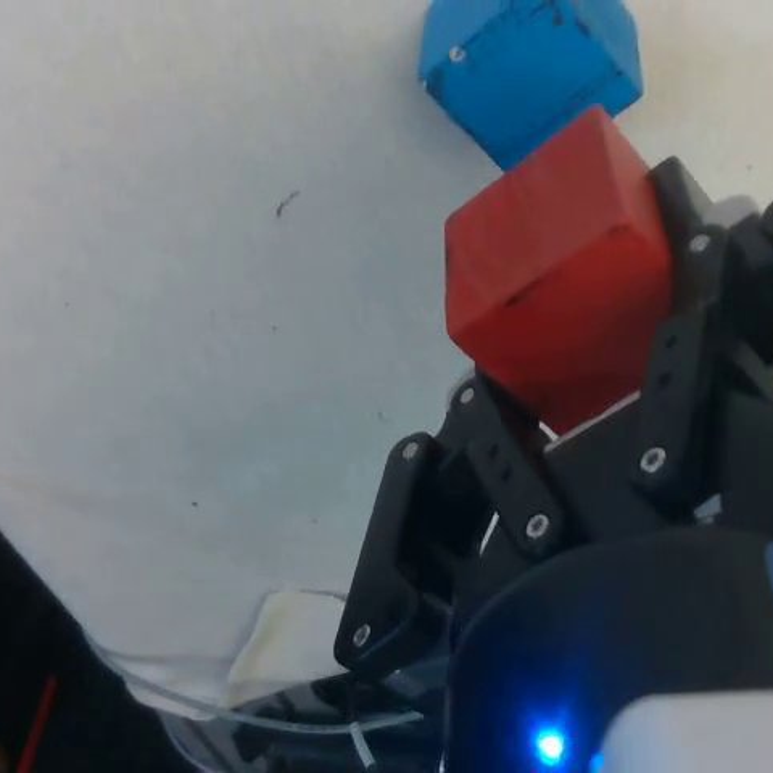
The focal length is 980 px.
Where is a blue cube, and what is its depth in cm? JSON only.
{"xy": [512, 68], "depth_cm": 29.1}
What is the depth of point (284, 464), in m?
0.511
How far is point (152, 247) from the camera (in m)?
0.410
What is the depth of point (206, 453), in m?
0.507
